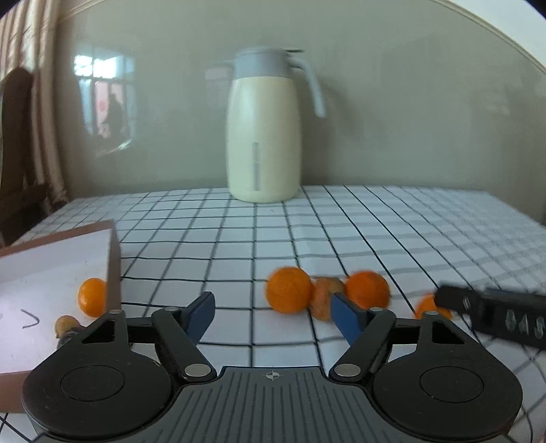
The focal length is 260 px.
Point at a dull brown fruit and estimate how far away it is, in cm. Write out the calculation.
Position in the image: (325, 286)
Edges: (321, 320), (331, 277)
Span in the image = sqrt((331 - 321)^2 + (320 - 277)^2) = 44 px
Physical span: about 3.4 cm
Distance from the camera = focal length * physical span / span in the image = 260 * 3.4 / 44 = 20.1 cm
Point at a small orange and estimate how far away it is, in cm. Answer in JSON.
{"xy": [91, 294], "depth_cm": 16.9}
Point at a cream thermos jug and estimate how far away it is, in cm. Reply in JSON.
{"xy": [262, 125], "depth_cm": 37.6}
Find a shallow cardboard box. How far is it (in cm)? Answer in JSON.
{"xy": [57, 277], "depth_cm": 22.0}
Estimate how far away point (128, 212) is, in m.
0.406
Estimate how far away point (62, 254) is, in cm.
23.4
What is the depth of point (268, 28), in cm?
40.6
